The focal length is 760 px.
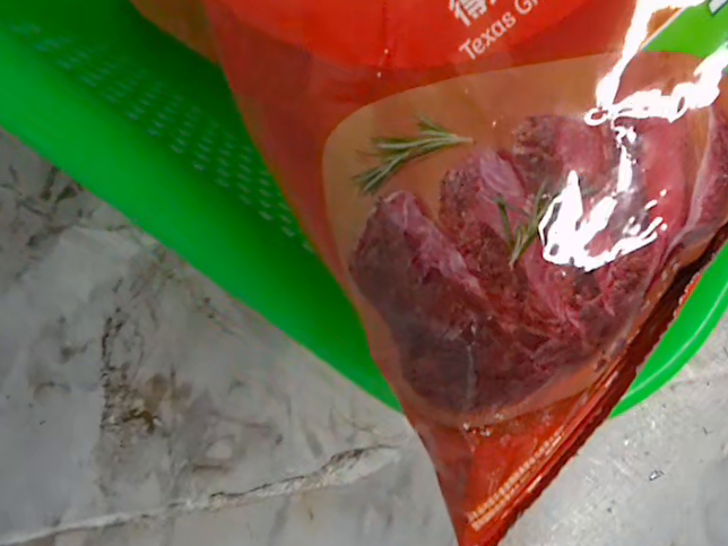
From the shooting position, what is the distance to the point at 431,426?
0.548ft

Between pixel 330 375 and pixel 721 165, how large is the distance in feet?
0.583

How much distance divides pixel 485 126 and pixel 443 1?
0.024 m

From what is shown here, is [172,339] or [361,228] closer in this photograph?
[361,228]

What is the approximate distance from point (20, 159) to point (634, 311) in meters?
0.228

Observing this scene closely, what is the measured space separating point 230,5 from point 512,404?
94 millimetres

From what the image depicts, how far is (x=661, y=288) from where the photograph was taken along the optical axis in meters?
0.155

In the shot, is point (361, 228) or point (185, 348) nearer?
point (361, 228)

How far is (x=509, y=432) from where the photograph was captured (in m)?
0.162

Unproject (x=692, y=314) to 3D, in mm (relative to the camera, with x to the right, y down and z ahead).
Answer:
(90, 11, 199)

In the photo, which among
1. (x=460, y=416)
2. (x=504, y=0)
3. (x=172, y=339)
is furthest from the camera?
(x=172, y=339)

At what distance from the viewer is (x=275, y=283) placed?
197 millimetres

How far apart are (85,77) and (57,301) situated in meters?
0.103

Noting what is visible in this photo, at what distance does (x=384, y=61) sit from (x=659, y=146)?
2.23 inches

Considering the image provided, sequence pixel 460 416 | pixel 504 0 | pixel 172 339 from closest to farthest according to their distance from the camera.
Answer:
pixel 504 0
pixel 460 416
pixel 172 339

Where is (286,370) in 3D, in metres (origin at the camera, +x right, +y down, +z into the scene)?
(-0.026, 0.032, 0.294)

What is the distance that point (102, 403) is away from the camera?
29.4 cm

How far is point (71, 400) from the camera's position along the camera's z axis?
29.4 centimetres

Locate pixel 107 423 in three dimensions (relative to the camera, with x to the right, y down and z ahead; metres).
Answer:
(-0.087, 0.047, 0.295)

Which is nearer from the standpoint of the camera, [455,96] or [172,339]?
[455,96]

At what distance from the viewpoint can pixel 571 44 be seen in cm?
13.9

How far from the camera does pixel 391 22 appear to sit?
0.141 m

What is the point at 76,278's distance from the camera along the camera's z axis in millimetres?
293
